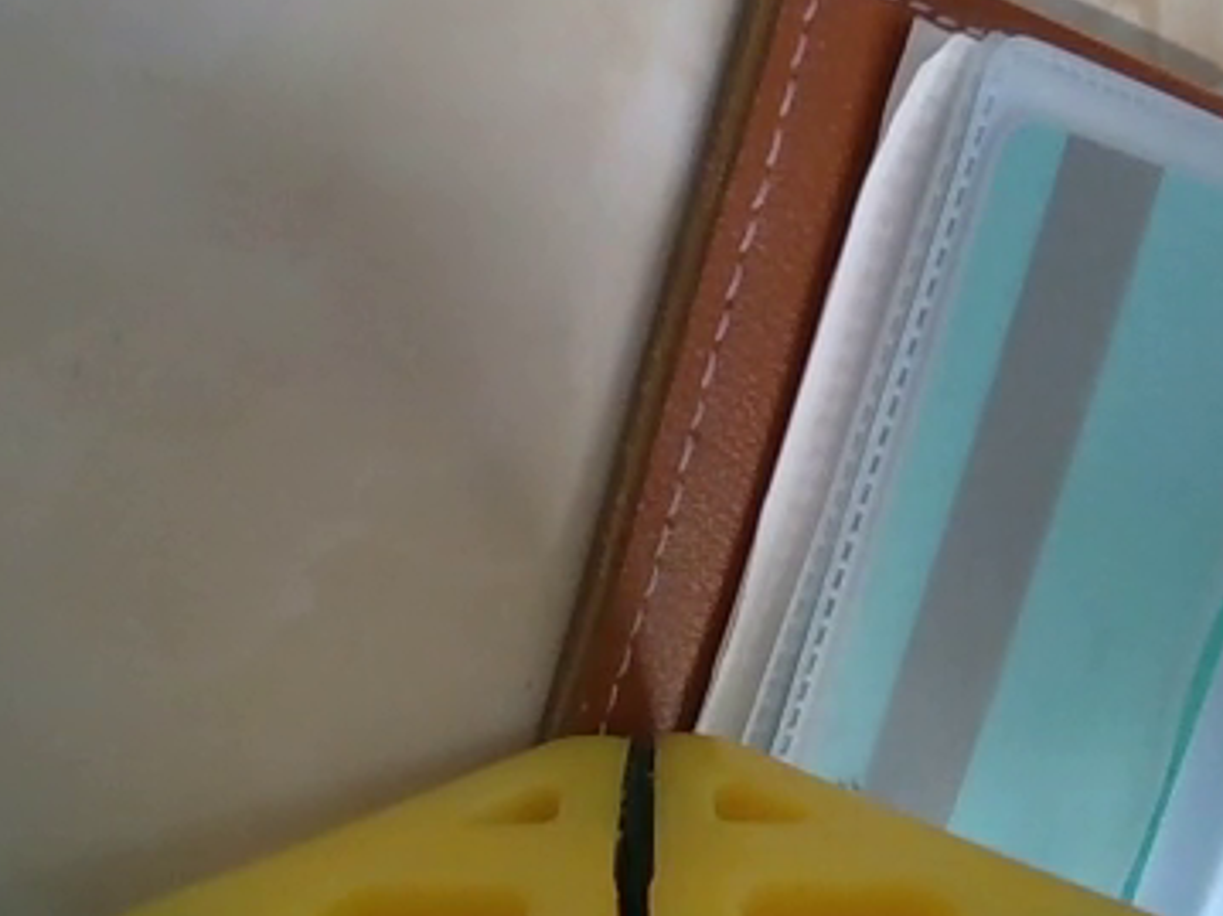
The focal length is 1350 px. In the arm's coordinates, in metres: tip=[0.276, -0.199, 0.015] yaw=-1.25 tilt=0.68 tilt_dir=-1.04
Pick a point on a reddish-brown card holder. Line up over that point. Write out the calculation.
Reddish-brown card holder: at (727, 372)
Where the gripper would land: (606, 775)
Gap right in the image ≈ 0.005 m
Gap up in the image ≈ 0.032 m
Image right, in the arm's axes = (cos(yaw), sin(yaw)) = (cos(-1.25), sin(-1.25)) = (0.315, -0.949)
Image up, in the arm's axes = (-sin(yaw), cos(yaw)) = (0.949, 0.315)
Move = gap right · image right + gap up · image up = 0.005 · (0.315, -0.949) + 0.032 · (0.949, 0.315) = (0.032, 0.005) m
Target = tip + move = (0.276, -0.199) + (0.032, 0.005) = (0.308, -0.194) m
Length of the move = √(0.032² + 0.005²) = 0.032 m
Lined up already (within 0.02 m)? 0.032 ≥ 0.02, so no
